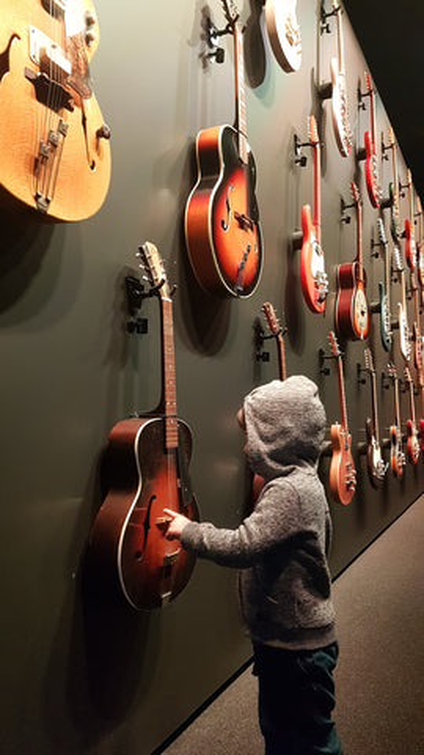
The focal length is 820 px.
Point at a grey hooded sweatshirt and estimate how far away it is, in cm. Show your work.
Pixel: (281, 521)
Edges: (278, 644), (281, 383)
Size in the image = √((281 − 278)² + (644 − 383)²) = 261 px
True size ≈ 64.8 cm
Distance from the camera = focal length × true size ÷ size in the image = 820 × 64.8 ÷ 261 = 203.6 cm
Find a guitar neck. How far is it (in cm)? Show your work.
Pixel: (168, 375)
Edges: (165, 298), (171, 447)
Size in the image = √((171 − 165)² + (447 − 298)²) = 149 px
True size ≈ 40.0 cm
Distance from the camera = focal length × true size ÷ size in the image = 820 × 40.0 ÷ 149 = 220.1 cm
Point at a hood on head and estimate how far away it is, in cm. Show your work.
Pixel: (283, 425)
Edges: (269, 478), (297, 375)
Size in the image = √((297 − 269)² + (478 − 375)²) = 107 px
True size ≈ 26.9 cm
Distance from the camera = focal length × true size ÷ size in the image = 820 × 26.9 ÷ 107 = 206.1 cm
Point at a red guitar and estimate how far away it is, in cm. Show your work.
Pixel: (146, 486)
Edges: (137, 606), (156, 250)
Size in the image = √((156 − 137)² + (606 − 250)²) = 357 px
True size ≈ 88.2 cm
Distance from the camera = focal length × true size ÷ size in the image = 820 × 88.2 ÷ 357 = 202.6 cm
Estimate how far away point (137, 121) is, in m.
2.30
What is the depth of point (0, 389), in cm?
181.8
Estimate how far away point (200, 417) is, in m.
2.62
